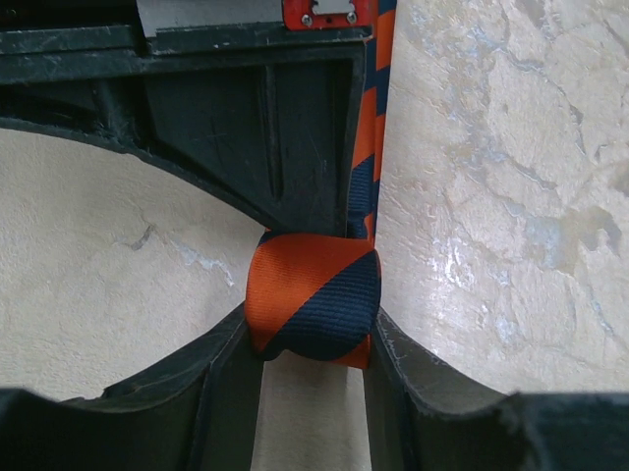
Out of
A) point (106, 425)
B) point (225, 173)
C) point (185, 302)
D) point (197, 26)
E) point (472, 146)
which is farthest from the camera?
point (472, 146)

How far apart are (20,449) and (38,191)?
0.164 m

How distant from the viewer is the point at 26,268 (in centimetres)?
16.4

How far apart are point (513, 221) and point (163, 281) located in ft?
0.488

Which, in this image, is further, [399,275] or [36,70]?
[399,275]

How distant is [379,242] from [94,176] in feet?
0.392

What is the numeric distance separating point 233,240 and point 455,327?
0.316 feet

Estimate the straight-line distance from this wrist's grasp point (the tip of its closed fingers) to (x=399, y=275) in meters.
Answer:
0.044

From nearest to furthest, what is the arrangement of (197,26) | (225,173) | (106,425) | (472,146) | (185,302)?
(106,425) < (197,26) < (225,173) < (185,302) < (472,146)

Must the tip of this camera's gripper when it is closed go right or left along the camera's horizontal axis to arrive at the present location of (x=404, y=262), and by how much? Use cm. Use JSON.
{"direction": "right", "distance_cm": 3.8}

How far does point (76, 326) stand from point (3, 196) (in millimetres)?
60

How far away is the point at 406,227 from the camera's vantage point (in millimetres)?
179

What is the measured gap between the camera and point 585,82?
20.6cm

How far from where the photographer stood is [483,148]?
0.628ft

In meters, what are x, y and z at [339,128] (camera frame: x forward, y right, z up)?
(0.110, 0.007, 0.028)

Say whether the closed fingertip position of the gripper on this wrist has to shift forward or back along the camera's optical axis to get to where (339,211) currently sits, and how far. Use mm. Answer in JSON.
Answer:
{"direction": "back", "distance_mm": 22}

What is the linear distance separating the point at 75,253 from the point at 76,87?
0.294 feet

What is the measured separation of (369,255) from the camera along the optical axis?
0.121m

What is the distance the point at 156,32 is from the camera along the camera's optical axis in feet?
0.276

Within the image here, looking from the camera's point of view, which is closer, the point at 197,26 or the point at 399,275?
the point at 197,26

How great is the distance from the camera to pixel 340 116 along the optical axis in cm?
10.8

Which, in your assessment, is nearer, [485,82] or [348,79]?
[348,79]

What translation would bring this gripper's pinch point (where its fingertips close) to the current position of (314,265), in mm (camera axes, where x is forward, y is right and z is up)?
(-31, 0, 17)

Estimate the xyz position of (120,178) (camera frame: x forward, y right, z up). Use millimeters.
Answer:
(176, -79, 23)

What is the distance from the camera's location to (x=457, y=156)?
0.621 ft

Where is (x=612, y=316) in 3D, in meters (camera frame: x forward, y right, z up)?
(0.175, 0.128, -0.035)

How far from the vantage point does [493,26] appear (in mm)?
211
